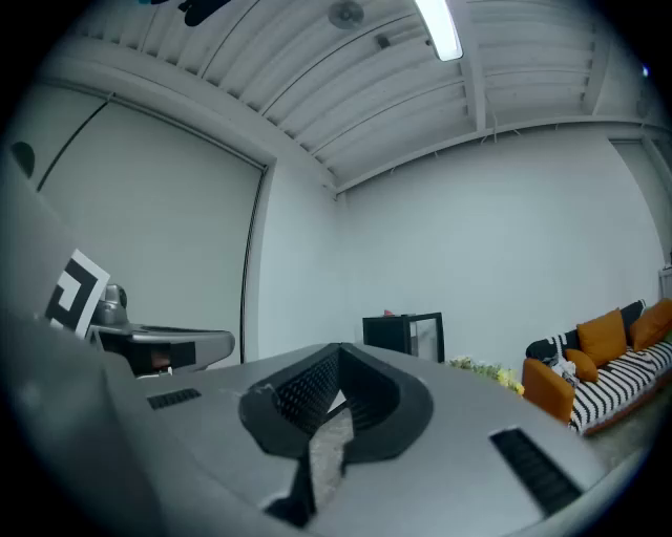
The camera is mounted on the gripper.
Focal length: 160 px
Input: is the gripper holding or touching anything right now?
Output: I can't see it holding any clear object, though a grey surface shows through the gap in the gripper.
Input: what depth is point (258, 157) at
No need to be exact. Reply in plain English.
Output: Point (258, 157) sits 1.2 m from the camera.
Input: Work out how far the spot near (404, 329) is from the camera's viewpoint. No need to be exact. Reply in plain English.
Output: In this image, the depth of the spot near (404, 329) is roughly 1.0 m.
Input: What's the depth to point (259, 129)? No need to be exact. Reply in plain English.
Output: The photo places point (259, 129) at a depth of 1.1 m.
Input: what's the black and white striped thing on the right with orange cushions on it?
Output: It's a sofa or daybed with a striped cover.
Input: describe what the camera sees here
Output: A fisheye view over a grey gripper body in a white-walled room with a ribbed ceiling, a striped sofa with orange cushions on the right, a black box-like item and yellow flowers near the middle, and a grey machine-like object on the left.
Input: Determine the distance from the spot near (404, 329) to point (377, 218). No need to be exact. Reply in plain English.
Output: The direct distance between the spot near (404, 329) and point (377, 218) works out to 1.2 m.
